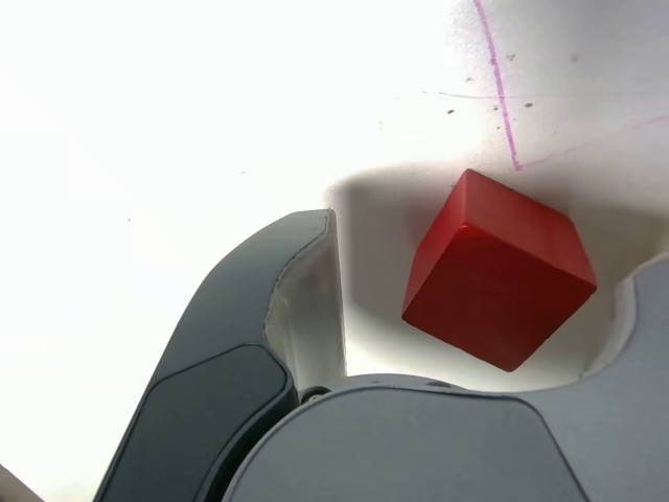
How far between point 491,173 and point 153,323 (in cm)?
19.9

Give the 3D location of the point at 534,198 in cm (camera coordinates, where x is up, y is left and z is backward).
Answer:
(1.8, -6.9, -13.7)

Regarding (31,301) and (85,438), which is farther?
(85,438)

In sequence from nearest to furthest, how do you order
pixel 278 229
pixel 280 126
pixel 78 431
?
pixel 278 229 < pixel 280 126 < pixel 78 431

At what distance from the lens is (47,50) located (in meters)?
0.162

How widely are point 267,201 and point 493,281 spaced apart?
9.6 cm

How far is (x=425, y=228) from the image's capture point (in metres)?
0.155

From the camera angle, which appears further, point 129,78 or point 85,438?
point 85,438

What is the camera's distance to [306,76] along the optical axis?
0.453ft

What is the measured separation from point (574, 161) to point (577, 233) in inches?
1.03

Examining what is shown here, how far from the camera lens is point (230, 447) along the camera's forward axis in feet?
0.197

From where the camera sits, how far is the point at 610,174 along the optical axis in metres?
0.126

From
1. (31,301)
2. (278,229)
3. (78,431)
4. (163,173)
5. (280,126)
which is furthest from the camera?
(78,431)

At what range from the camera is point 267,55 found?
0.139 metres

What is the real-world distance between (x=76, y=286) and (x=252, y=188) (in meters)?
0.145

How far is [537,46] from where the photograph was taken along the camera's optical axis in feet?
0.377

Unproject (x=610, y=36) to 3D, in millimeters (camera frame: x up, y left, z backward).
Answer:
(58, -75, -109)

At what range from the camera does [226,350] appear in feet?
0.246

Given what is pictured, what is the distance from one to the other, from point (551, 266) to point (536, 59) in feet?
0.198

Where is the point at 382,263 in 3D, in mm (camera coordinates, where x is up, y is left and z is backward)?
(-5, -21, -169)

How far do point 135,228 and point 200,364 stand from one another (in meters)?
0.150

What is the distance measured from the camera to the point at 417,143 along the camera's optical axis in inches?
5.48
